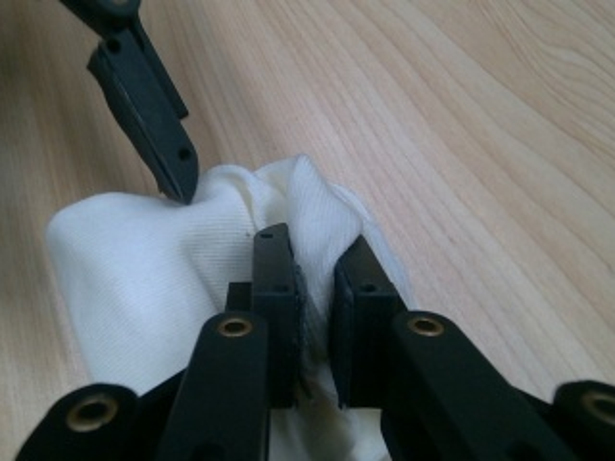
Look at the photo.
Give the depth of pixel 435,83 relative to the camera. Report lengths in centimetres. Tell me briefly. Relative to the camera, pixel 435,83 sits at a depth of 16.0 centimetres.
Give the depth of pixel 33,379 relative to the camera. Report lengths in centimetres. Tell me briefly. Relative to the camera, pixel 33,379 sits at a depth of 10.2 centimetres.
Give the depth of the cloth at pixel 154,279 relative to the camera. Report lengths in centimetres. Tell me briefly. Relative to the camera, the cloth at pixel 154,279 sits at a depth of 7.6 centimetres.
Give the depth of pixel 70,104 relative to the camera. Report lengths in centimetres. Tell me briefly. Relative to the camera, pixel 70,104 sits at a depth of 13.7 centimetres.
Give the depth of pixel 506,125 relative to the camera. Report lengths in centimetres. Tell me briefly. Relative to the camera, pixel 506,125 sits at a depth of 15.5 centimetres.
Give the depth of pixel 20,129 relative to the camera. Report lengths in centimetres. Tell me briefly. Relative to the camera, pixel 20,129 sits at a depth of 13.1 centimetres.
